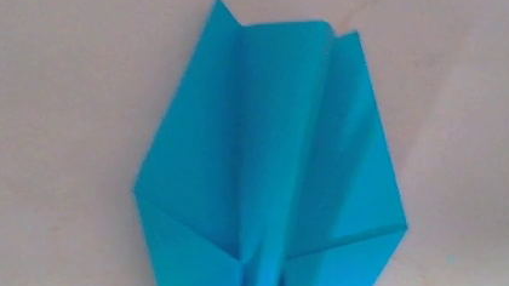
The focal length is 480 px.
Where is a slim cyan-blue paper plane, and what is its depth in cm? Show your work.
Position in the image: (270, 209)
Edge pixels: (152, 263), (401, 201)
Size in pixels = sqrt((401 - 152)^2 + (263 - 201)^2) = 257 px
Physical size ≈ 11.1 cm
Depth = focal length * physical size / size in pixels = 480 * 11.1 / 257 = 20.7 cm
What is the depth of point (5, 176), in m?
0.193
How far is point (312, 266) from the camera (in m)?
0.207
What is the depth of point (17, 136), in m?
0.195
